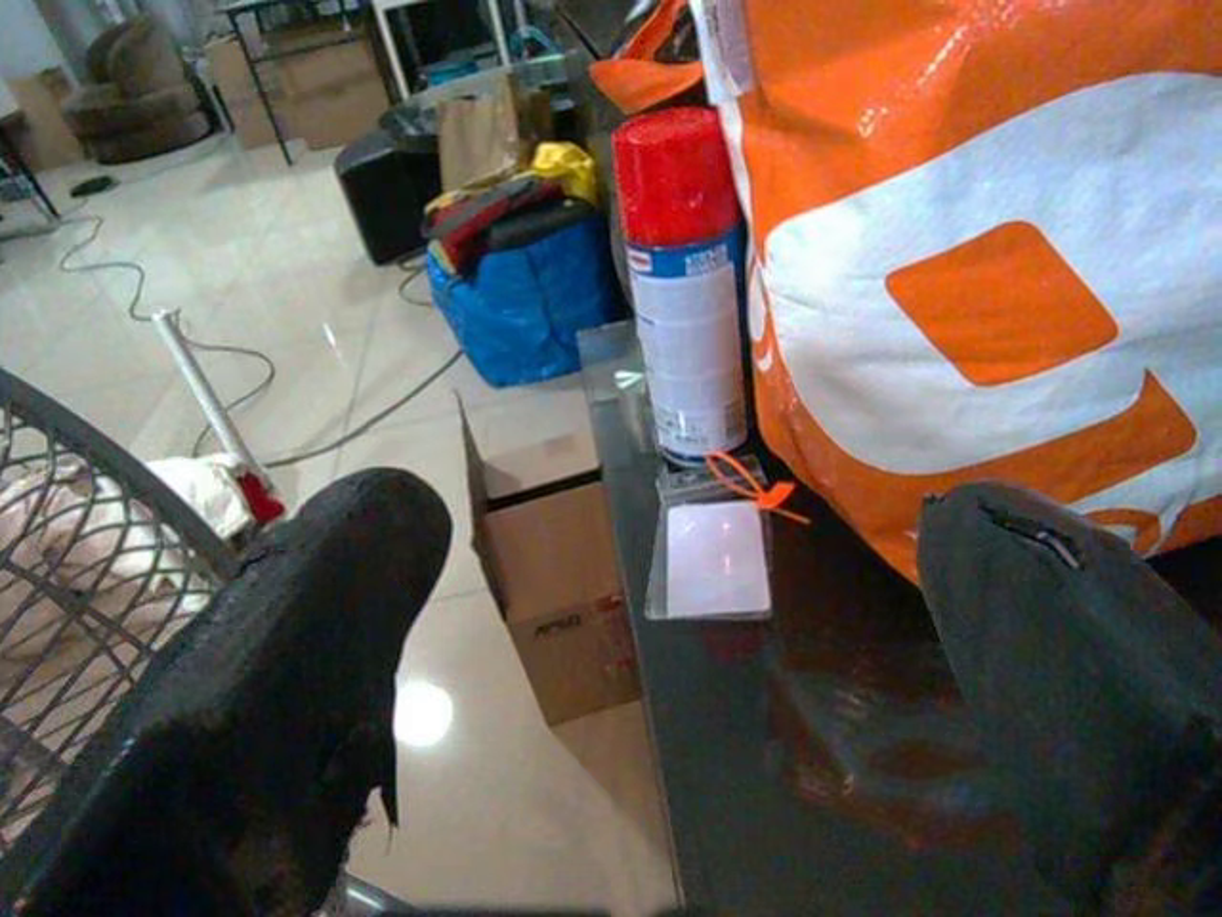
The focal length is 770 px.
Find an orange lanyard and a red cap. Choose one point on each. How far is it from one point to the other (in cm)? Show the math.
Orange lanyard: at (770, 497), depth ~ 42.1 cm
Red cap: at (673, 161), depth ~ 34.9 cm
Difference across the image ~ 16.7 cm
Depth difference = 42.1 - 34.9 = 7.2 cm
Straight-line distance = sqrt(difference across the image**2 + depth difference**2) = sqrt(16.7**2 + 7.2**2) = 18.2 cm
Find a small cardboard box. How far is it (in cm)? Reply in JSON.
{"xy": [545, 539], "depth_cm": 91.7}
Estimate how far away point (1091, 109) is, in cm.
22.8
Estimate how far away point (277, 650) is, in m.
0.065
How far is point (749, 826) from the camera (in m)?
0.306
